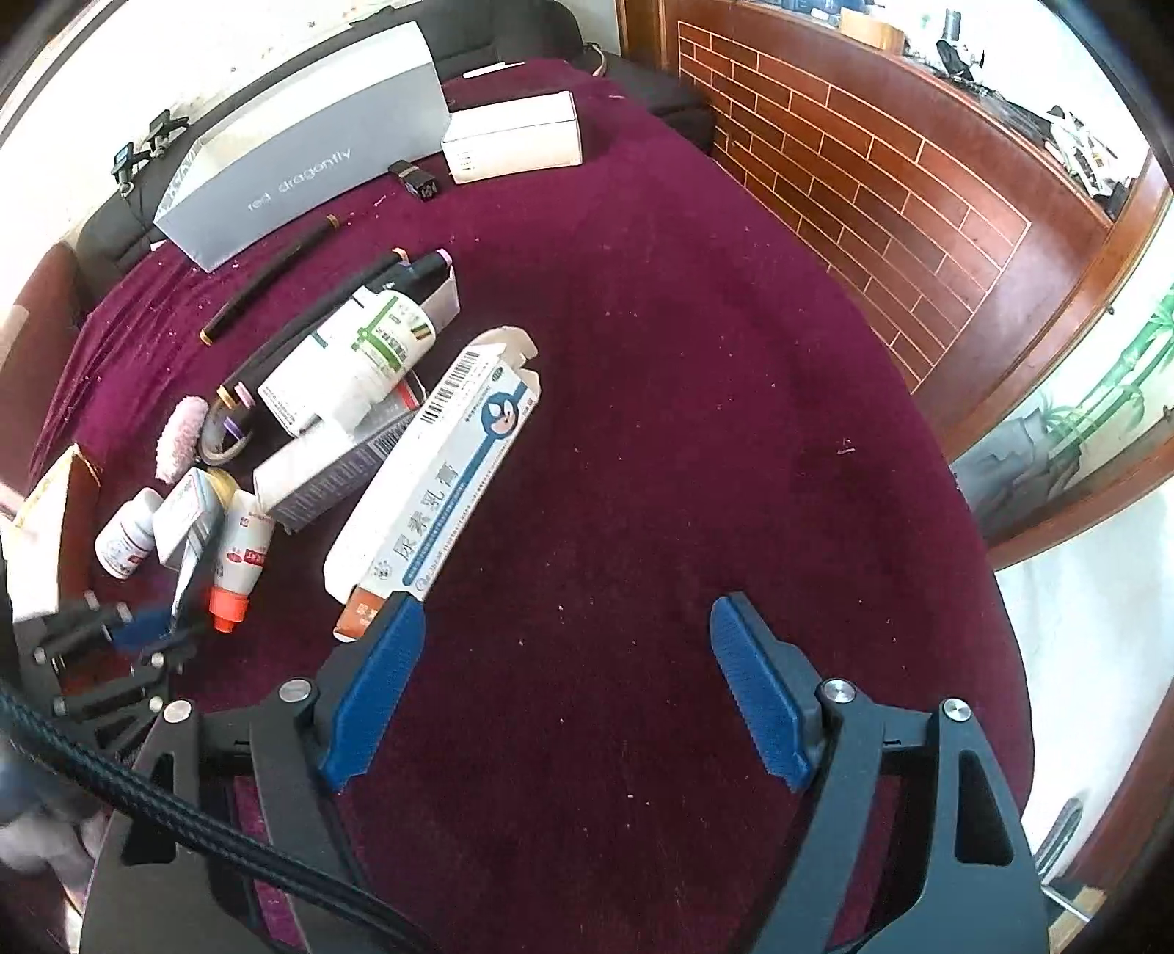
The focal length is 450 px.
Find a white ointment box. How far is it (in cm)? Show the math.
Location: (413, 511)
Endpoints: (396, 445), (481, 496)
Apparent span = sqrt((481 - 396)**2 + (496 - 445)**2) = 99 px
Physical span ~ 4.1 cm
Distance = focal length * physical span / apparent span = 450 * 4.1 / 99 = 18.6 cm
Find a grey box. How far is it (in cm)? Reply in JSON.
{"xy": [320, 133], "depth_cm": 24.7}
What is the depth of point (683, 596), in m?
0.16
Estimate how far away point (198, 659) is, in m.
0.17
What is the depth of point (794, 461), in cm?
17.8
